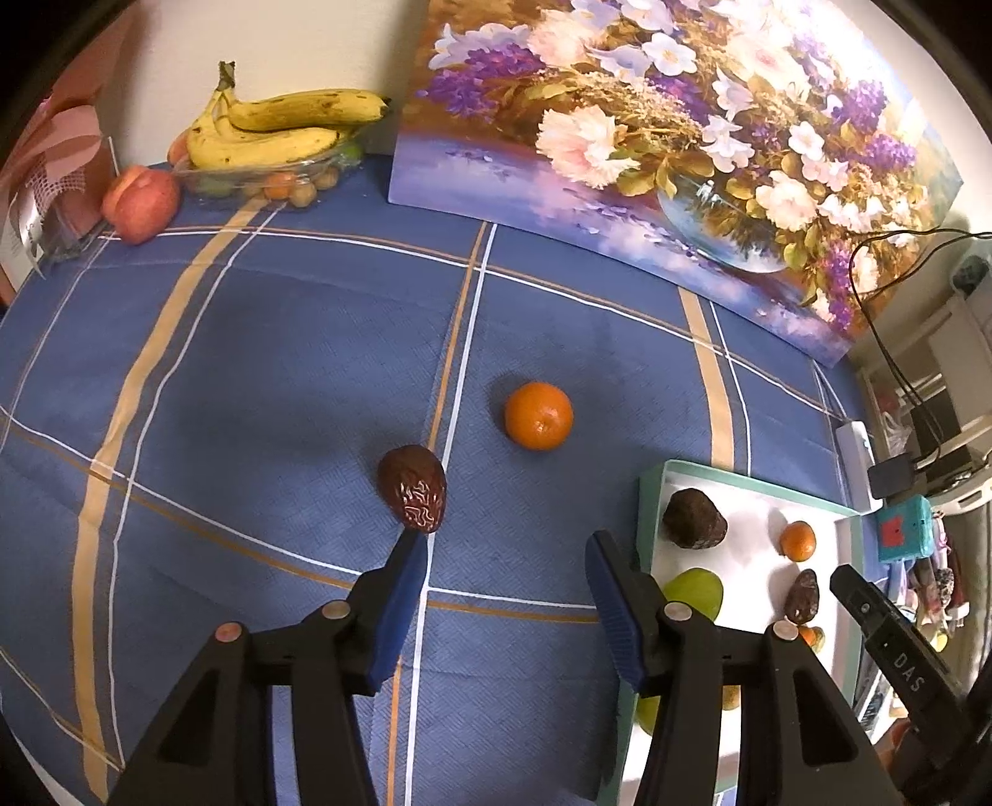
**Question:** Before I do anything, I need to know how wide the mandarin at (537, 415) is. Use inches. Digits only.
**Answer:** 1.6

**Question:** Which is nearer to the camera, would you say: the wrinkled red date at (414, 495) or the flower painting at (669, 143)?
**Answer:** wrinkled red date

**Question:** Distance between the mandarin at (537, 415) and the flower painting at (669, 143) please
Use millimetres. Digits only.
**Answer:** 256

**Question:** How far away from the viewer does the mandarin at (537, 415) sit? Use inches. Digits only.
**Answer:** 8.0

